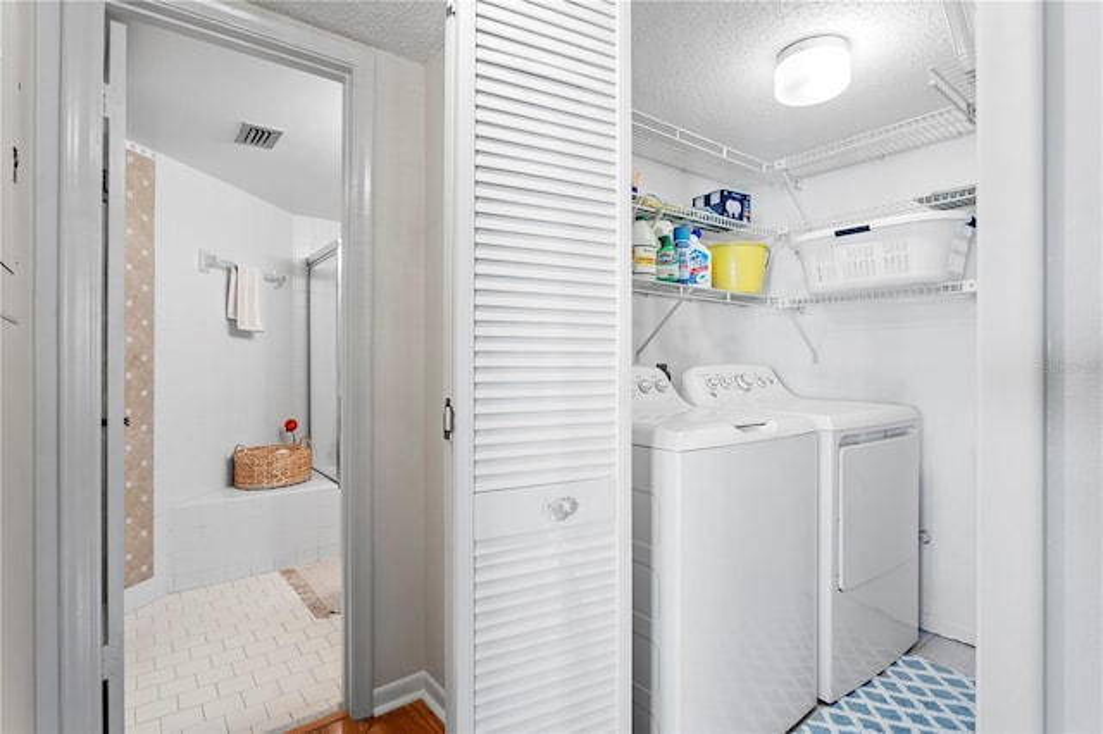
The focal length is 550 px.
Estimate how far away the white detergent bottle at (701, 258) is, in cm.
227.7
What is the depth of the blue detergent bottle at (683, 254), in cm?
224.6
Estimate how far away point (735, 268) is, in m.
2.506
